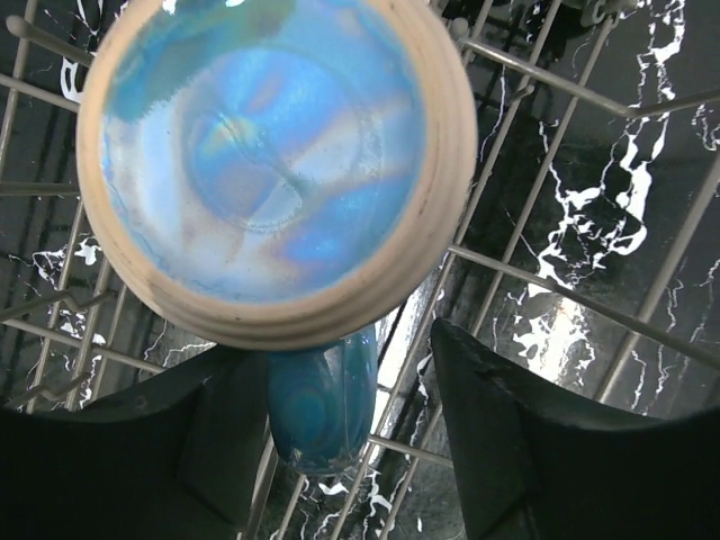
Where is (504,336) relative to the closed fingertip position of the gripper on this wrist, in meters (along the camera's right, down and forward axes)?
(0.086, 0.018, 0.108)

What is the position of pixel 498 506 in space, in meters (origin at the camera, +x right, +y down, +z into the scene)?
(0.028, 0.047, 0.088)

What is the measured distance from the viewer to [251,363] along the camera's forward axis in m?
0.116

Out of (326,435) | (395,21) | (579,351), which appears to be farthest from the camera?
(579,351)

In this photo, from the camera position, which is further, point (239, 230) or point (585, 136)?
point (585, 136)

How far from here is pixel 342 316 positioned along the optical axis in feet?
0.297

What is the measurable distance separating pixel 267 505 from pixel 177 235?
0.238 metres

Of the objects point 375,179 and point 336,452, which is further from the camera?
point 336,452

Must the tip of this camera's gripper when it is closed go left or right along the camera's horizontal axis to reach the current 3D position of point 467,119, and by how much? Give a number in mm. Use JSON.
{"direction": "right", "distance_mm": 23}

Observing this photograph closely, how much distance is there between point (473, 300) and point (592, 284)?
0.230ft

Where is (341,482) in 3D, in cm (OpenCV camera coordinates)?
(-1.3, 12.9, 27.2)

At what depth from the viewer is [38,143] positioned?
23.2 centimetres

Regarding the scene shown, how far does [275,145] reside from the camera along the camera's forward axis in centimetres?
8.8

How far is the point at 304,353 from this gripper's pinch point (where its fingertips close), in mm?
41

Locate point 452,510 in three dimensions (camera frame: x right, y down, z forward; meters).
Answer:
(0.058, 0.150, 0.277)

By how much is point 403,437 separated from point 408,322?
0.073m

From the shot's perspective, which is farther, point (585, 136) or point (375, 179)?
point (585, 136)

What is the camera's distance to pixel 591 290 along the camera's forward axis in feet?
0.832

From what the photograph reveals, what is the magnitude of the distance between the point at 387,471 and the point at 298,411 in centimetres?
18.4

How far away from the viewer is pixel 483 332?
0.257 metres

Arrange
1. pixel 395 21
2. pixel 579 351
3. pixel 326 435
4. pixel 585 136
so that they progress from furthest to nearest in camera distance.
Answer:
pixel 579 351 > pixel 585 136 > pixel 326 435 > pixel 395 21

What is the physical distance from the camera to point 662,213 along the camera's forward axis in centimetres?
24.6

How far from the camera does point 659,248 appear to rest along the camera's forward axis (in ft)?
0.820

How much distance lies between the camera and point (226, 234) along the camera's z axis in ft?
0.296

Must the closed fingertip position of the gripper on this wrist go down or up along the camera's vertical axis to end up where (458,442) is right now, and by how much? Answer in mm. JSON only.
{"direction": "down", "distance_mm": 27}

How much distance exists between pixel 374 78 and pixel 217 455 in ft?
0.271

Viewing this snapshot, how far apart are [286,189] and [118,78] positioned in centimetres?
4.2
